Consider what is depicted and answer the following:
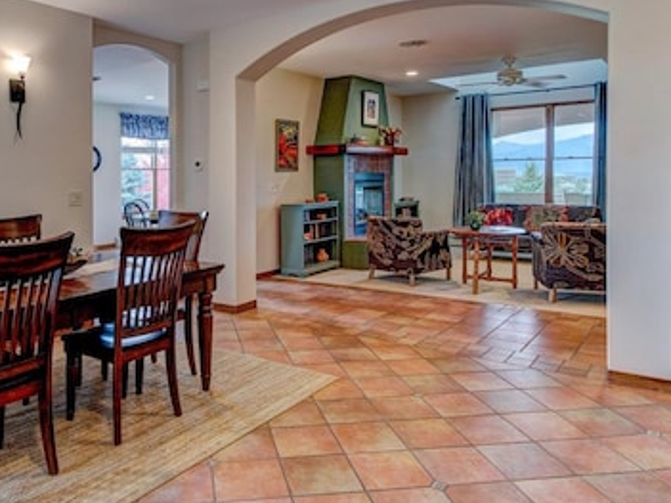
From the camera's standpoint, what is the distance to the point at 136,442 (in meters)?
2.67

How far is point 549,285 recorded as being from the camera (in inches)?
239

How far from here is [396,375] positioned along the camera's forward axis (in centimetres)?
378

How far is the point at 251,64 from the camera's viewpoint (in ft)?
16.1

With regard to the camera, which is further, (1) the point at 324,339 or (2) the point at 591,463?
(1) the point at 324,339

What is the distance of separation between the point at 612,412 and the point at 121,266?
2.65 metres

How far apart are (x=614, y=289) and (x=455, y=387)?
1.12 meters

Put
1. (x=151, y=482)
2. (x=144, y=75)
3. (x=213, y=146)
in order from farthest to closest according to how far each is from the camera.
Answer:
(x=144, y=75) > (x=213, y=146) > (x=151, y=482)

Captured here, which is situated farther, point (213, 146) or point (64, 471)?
point (213, 146)

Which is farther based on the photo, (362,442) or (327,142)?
(327,142)

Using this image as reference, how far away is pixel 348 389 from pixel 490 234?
3.68 meters

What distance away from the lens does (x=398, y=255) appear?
6.90 m

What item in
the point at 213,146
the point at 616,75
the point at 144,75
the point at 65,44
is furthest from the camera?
the point at 144,75

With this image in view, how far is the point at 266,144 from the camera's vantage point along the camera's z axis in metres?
7.10

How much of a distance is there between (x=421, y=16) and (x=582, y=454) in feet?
12.3

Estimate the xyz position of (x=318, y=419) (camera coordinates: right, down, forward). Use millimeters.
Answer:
(-111, 863, 3068)

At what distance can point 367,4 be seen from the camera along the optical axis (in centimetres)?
422

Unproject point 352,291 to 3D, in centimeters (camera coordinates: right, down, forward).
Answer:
(15, 42, 644)

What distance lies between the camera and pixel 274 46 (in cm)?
475

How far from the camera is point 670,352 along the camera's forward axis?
3666mm

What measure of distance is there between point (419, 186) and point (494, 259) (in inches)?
83.2

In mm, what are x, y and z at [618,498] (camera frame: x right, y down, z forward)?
(1060, 937, 2512)

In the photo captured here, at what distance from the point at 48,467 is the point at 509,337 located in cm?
351
